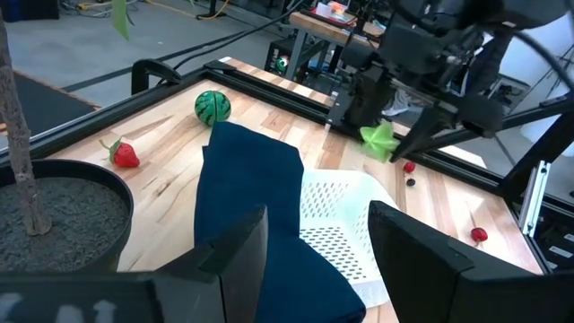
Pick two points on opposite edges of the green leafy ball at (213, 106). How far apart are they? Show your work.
Physical span ≈ 6.2 cm
Endpoints: (196, 113), (228, 100)
Span in the image = √((228 - 196)² + (113 - 100)²) = 35 px
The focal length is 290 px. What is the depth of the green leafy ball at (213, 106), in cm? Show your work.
Depth = focal length × physical span / span in the image = 290 × 6.2 / 35 = 51.4 cm
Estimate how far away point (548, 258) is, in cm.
66.7
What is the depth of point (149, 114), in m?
0.507
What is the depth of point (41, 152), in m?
0.367
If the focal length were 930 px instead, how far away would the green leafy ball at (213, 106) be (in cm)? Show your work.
Depth = focal length × physical span / span in the image = 930 × 6.2 / 35 = 164.7 cm
